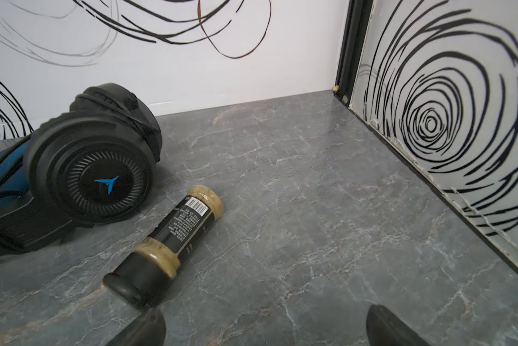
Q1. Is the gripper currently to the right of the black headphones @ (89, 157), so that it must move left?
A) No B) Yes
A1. B

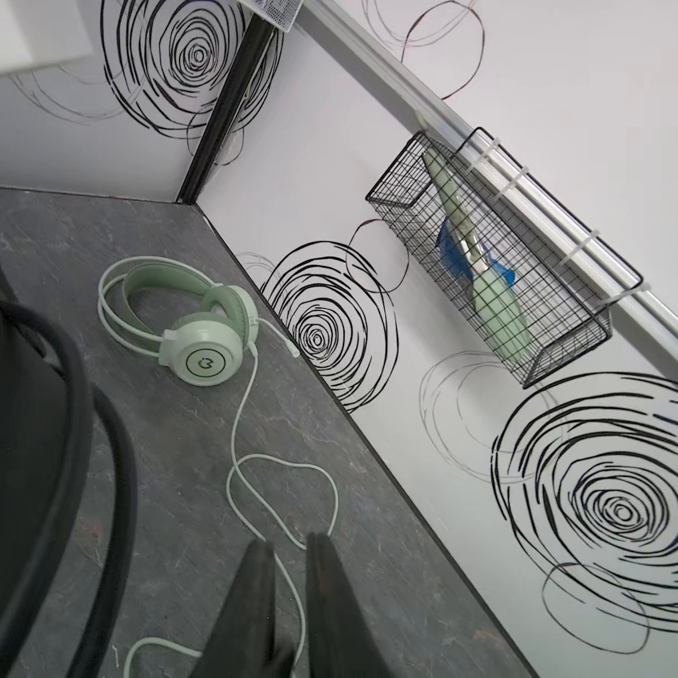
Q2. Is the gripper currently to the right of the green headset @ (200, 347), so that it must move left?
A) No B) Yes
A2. B

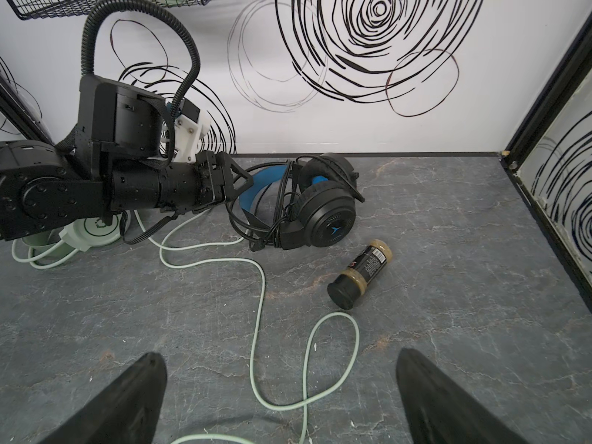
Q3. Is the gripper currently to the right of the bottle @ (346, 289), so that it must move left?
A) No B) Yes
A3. A

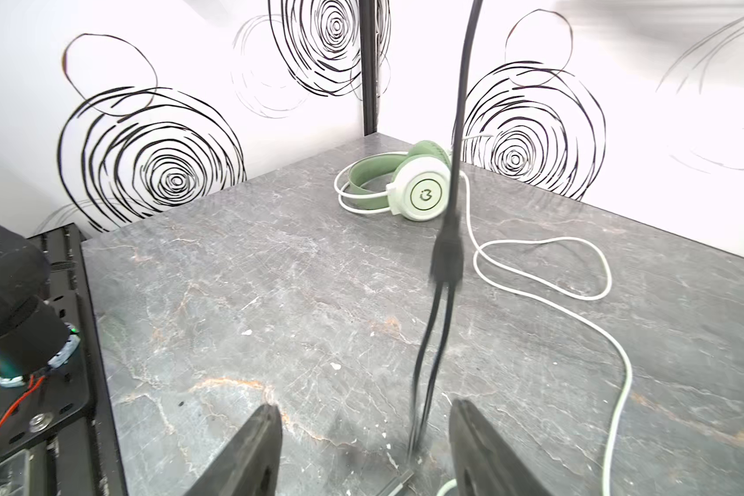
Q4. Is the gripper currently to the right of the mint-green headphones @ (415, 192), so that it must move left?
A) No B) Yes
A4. A

